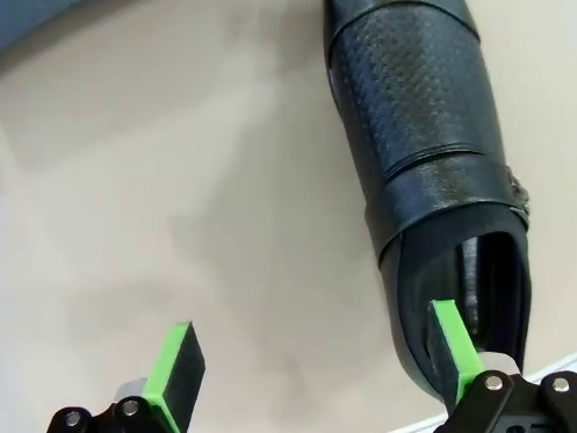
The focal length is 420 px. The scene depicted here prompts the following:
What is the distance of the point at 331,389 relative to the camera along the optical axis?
293mm

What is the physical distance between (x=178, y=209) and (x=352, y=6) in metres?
0.151

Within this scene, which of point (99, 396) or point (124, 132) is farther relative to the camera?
point (99, 396)

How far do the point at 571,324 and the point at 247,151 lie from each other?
288mm

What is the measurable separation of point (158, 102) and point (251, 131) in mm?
57

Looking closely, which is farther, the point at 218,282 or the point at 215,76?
the point at 218,282

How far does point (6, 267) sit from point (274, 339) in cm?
20.3

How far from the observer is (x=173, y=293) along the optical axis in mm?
267

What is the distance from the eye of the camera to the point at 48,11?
0.153 meters

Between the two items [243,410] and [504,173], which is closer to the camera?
[504,173]

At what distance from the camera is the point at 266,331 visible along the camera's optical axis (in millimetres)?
276

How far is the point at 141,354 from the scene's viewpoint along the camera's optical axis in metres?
0.282

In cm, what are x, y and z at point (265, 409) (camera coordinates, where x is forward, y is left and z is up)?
(29.8, 1.9, -14.6)

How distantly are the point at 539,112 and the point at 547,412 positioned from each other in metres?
0.208

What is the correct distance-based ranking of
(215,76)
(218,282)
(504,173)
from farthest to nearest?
(218,282)
(215,76)
(504,173)

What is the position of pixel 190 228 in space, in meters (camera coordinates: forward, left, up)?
(0.253, 0.059, -0.007)

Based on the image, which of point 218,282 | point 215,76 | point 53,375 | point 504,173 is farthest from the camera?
point 53,375

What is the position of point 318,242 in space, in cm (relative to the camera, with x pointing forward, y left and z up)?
(25.7, -1.8, -1.6)

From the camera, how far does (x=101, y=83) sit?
0.224 metres

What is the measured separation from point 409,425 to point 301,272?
17.0 cm

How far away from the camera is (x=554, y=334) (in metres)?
0.286

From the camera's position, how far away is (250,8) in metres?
0.214

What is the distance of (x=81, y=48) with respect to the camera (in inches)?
8.56
